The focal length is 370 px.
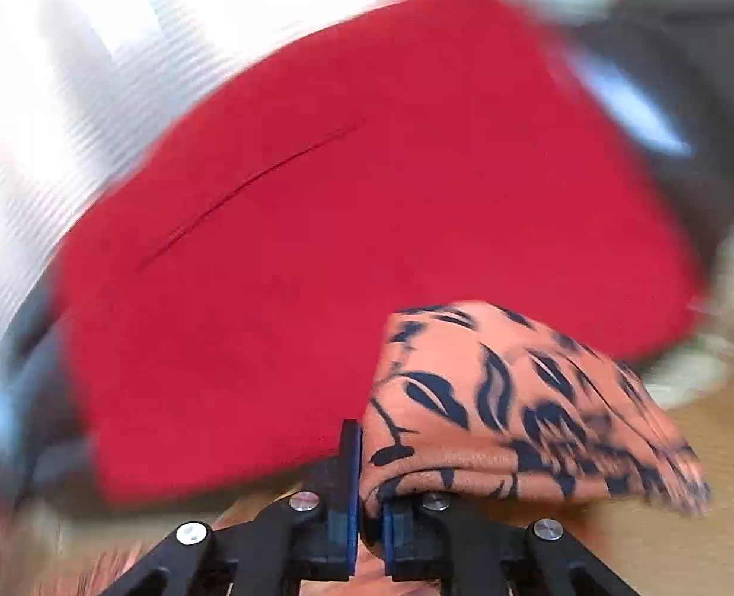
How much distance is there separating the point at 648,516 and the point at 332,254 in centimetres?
35.6

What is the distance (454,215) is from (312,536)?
0.988 feet

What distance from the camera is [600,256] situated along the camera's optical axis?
0.287 meters

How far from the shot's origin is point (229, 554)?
2.44 inches

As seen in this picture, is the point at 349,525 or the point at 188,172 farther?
the point at 188,172

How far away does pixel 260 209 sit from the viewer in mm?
372

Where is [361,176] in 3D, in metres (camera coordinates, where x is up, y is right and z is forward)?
(0.120, -0.005, 0.346)

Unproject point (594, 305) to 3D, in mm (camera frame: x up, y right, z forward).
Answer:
(-4, 206, 285)

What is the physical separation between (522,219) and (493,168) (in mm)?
55

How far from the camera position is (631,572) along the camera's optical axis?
0.139m

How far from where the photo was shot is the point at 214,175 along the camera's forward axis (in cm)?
38.6

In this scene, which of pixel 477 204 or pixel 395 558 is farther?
pixel 477 204

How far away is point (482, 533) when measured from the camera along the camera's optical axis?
0.066 meters

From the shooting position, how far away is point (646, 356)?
0.262m

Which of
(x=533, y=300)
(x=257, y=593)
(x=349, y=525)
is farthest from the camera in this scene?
(x=533, y=300)

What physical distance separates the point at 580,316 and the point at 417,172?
0.663 ft

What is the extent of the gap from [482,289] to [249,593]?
11.93 inches

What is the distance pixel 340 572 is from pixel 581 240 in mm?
327

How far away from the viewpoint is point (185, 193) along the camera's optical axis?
1.301 ft

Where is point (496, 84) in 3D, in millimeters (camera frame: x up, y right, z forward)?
(221, 131, 312)

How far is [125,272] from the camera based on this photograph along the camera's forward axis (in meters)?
0.428

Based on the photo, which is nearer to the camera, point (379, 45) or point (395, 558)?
point (395, 558)

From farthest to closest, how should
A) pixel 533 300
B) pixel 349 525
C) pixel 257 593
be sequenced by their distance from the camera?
pixel 533 300
pixel 349 525
pixel 257 593
